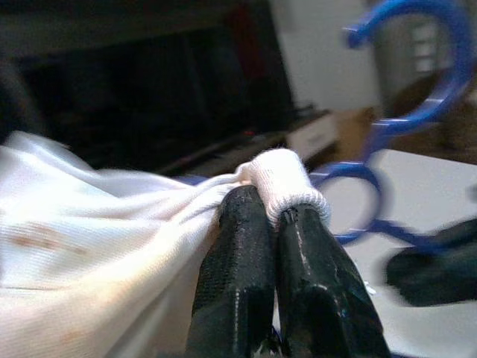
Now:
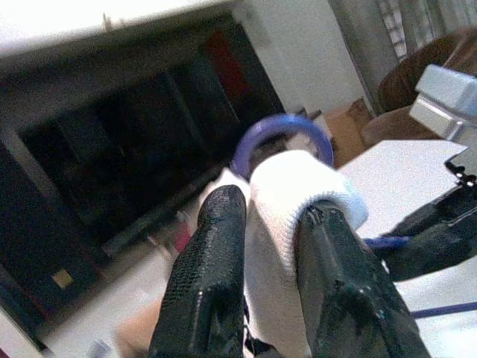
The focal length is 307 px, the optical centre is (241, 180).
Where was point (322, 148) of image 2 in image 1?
moved
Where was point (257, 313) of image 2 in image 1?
hidden
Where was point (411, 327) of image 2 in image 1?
on the gripper
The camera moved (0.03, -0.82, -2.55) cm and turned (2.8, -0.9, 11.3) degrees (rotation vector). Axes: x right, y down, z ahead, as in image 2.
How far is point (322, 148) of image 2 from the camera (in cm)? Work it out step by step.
In image 1: it moved, so can't triangulate
Estimated depth ≈ 15.4 cm
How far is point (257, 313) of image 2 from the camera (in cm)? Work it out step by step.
In image 1: hidden, so can't triangulate
Estimated depth ≈ 10.2 cm
